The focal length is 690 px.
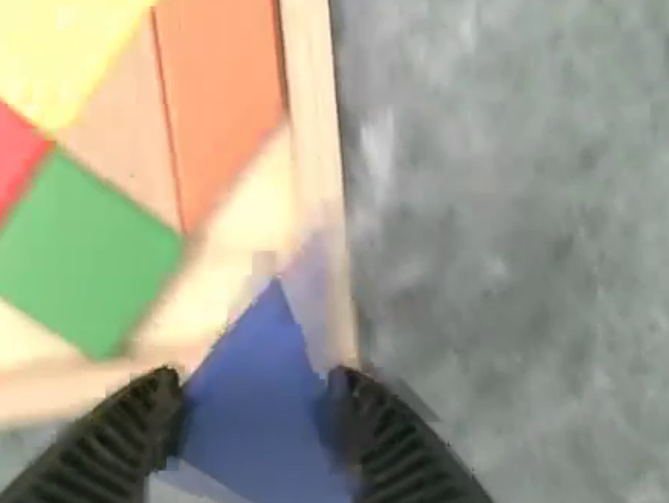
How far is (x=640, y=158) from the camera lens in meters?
0.191

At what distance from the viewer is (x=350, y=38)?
0.557 feet

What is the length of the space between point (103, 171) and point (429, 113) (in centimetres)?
8.1

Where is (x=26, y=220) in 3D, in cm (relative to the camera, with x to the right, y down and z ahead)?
(-7.1, -0.7, 15.5)

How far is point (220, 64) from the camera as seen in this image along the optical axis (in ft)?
0.520

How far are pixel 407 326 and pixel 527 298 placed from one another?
0.111 ft

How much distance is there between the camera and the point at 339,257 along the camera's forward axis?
0.574ft

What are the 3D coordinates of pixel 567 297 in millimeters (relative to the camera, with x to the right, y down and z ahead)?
(63, 13, 196)

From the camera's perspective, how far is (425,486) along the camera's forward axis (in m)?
0.099

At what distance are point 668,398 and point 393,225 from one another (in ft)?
0.319

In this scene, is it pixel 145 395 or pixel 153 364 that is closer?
pixel 145 395

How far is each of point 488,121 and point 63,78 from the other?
4.07 inches

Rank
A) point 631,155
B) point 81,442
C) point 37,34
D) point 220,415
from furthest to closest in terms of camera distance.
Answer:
point 631,155 → point 37,34 → point 220,415 → point 81,442

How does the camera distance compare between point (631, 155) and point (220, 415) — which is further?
point (631, 155)

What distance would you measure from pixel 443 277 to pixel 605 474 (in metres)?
0.080

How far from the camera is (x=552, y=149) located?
18.6cm

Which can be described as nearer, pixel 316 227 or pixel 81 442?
pixel 81 442

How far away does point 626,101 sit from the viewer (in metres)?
0.187

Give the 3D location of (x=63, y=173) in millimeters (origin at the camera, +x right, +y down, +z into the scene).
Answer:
(-62, -18, 154)

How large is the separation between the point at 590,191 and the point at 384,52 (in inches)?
2.61

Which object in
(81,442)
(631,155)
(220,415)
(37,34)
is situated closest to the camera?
(81,442)

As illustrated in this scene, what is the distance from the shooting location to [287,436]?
4.96 inches

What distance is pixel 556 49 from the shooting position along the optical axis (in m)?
0.180
